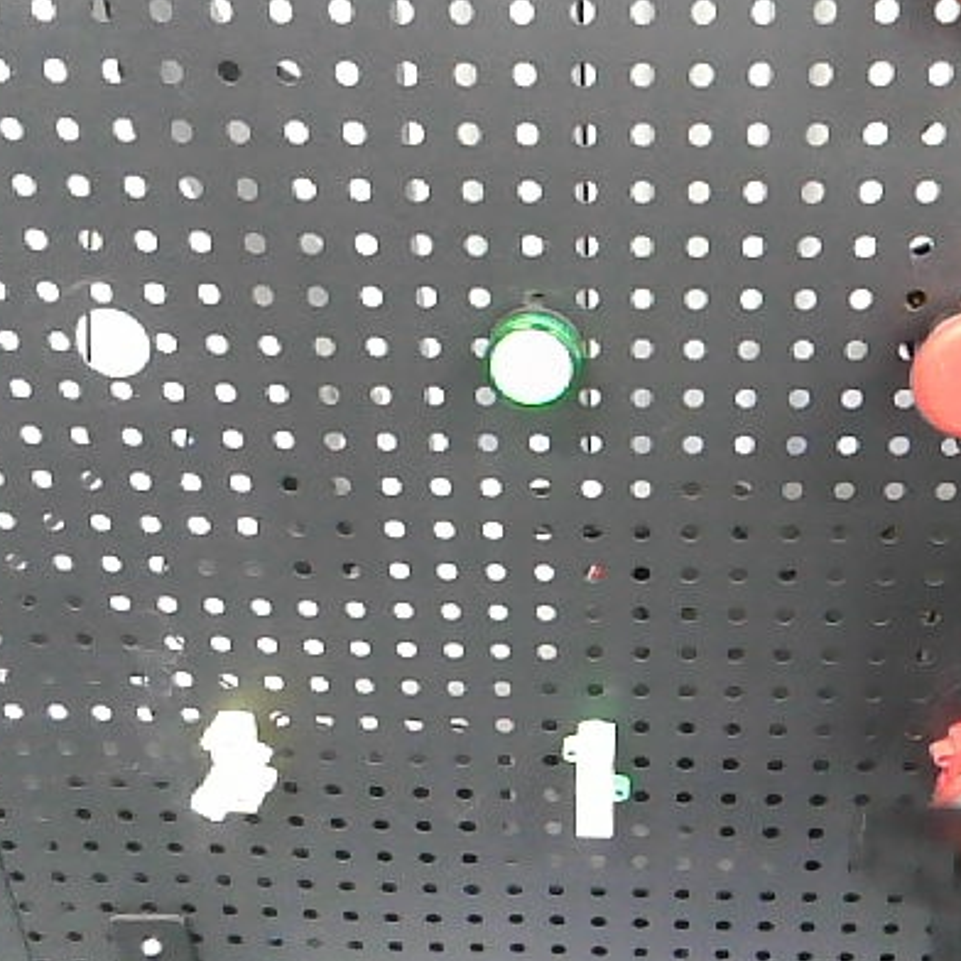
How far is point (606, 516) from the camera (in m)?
0.39
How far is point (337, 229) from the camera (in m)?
0.34
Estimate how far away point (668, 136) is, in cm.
32.9
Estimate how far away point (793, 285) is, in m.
0.35
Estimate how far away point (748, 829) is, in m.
0.44
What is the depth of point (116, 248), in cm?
35.1
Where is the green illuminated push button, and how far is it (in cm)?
(535, 359), 34.6 cm
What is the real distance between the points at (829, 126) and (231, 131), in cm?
16.4
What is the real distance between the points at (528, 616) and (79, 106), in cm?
20.2
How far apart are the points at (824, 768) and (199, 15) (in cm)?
31.0
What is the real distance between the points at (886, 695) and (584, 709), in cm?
10.3
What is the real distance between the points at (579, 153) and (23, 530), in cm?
22.4
